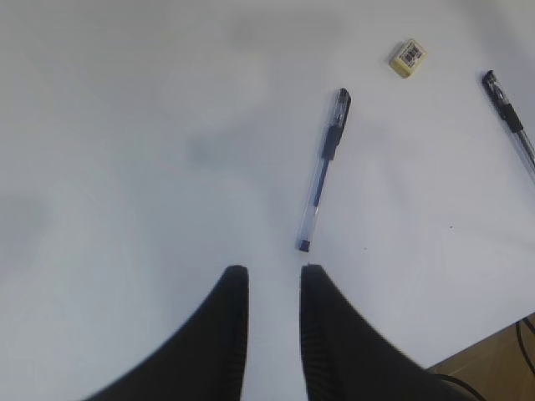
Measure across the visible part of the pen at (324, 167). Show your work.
Actual span ≈ 14.7 cm
Endpoints: (302, 251), (346, 90)
Apparent span = sqrt((346 - 302)^2 + (251 - 90)^2) = 167 px
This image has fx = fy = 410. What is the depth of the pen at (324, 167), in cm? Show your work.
Distance from the camera = focal length * actual span / apparent span = 410 * 14.7 / 167 = 36.1 cm
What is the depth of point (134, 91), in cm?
31.9
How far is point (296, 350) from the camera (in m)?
0.32
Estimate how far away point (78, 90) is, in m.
0.31
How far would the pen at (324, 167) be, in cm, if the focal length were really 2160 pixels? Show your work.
Distance from the camera = focal length * actual span / apparent span = 2160 * 14.7 / 167 = 190.1 cm
